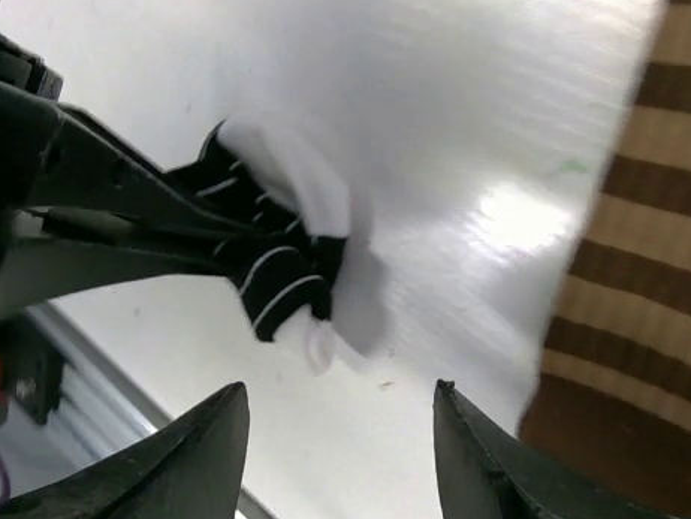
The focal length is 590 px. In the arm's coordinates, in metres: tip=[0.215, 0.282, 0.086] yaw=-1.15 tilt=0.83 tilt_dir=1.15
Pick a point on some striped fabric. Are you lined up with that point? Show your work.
Striped fabric: pixel (681, 395)
Where the gripper would land if lowered straight down: (472, 329)
Offset right in the picture ≈ 0.069 m
Offset up in the picture ≈ -0.006 m
Picture right, in the arm's axes = (cos(yaw), sin(yaw)) = (cos(-1.15), sin(-1.15)) = (0.408, -0.913)
Picture up, in the arm's axes = (-sin(yaw), cos(yaw)) = (0.913, 0.408)
Move = offset right * picture right + offset up * picture up = 0.069 * (0.408, -0.913) + (-0.006) * (0.913, 0.408) = (0.023, -0.065) m
New position = tip + move = (0.215, 0.282) + (0.023, -0.065) = (0.238, 0.217) m
Length of the move = sqrt(0.023^2 + (-0.065)^2) = 0.069 m
Lined up (within 0.02 m)? 0.069 >= 0.02, so no
